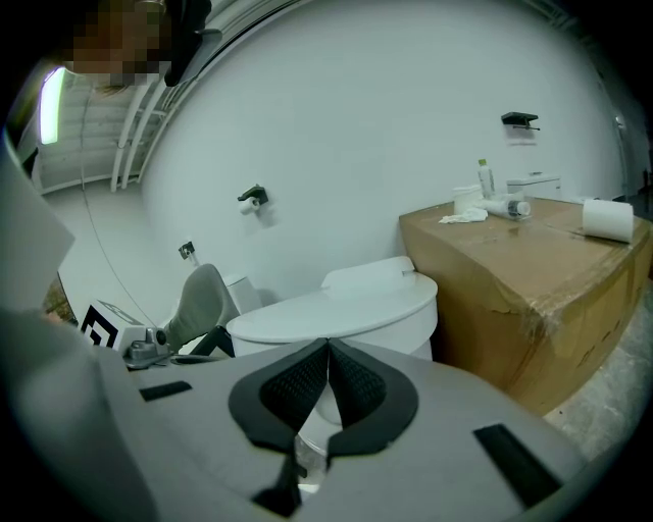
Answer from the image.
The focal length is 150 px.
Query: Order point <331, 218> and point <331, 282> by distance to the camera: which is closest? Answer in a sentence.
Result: In the comparison between point <331, 218> and point <331, 282>, the closer to the camera is point <331, 282>.
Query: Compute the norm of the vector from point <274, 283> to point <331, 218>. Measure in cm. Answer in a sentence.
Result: distance from point <274, 283> to point <331, 218> is roughly 66.8 cm
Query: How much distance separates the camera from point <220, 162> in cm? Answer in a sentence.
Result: In this image, the depth of point <220, 162> is roughly 89.1 cm.
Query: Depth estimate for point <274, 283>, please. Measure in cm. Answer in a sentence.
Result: The picture puts point <274, 283> at a depth of 115.8 cm.
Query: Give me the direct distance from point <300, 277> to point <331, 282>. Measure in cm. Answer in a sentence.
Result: Taking depth into account, point <300, 277> and point <331, 282> are 44.7 cm apart.
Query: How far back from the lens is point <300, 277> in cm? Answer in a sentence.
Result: The camera's distance to point <300, 277> comes out to 107.4 cm.
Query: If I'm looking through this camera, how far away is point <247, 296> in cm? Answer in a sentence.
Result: As far as I can tell, point <247, 296> is 98.0 cm from the camera.
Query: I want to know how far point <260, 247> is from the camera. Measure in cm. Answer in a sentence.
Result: Relative to the camera, point <260, 247> sits at a depth of 106.7 cm.
